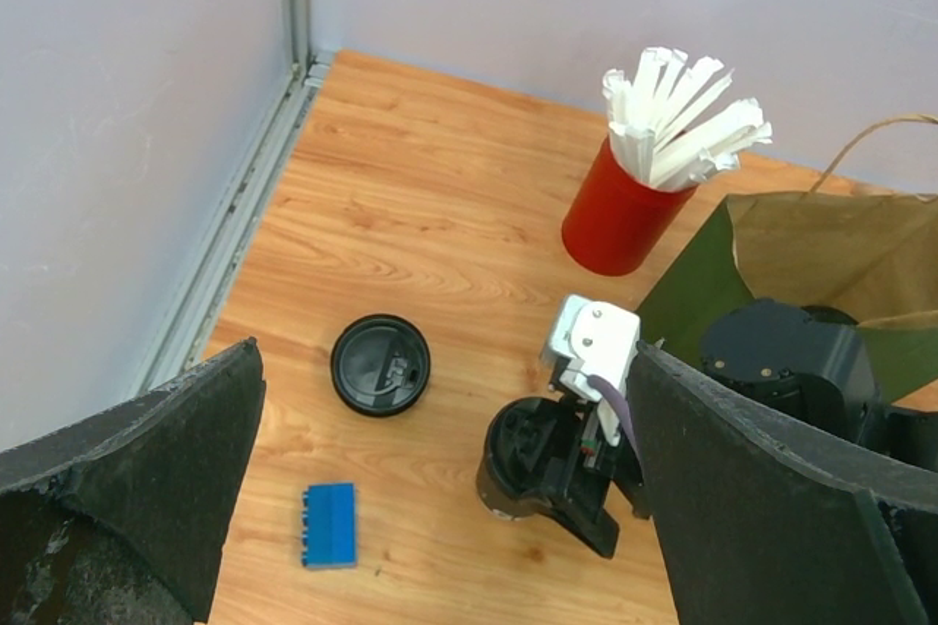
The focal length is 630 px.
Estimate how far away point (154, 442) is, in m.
0.092
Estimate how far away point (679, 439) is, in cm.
11.6
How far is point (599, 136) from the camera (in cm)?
85.7
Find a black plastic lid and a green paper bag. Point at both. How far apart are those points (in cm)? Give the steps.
Black plastic lid: pixel (382, 359), depth ≈ 59.5 cm
Green paper bag: pixel (899, 259), depth ≈ 54.1 cm
Offset across the image ≈ 46.1 cm
Depth offset = 59.5 − 54.1 = 5.4 cm
Straight-line distance = √(offset across the image² + depth offset²) = √(46.1² + 5.4²) = 46.4 cm
